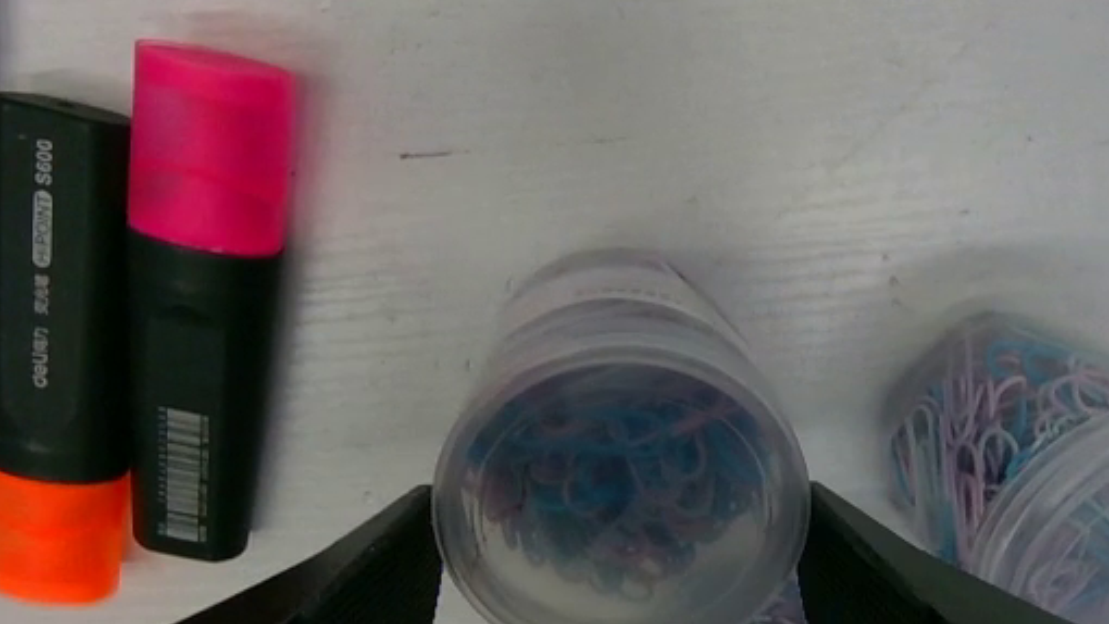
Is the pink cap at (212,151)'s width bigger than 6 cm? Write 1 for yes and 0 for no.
0
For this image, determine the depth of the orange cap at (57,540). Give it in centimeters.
17.7 cm.
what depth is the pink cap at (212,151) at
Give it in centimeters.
14.5 cm.
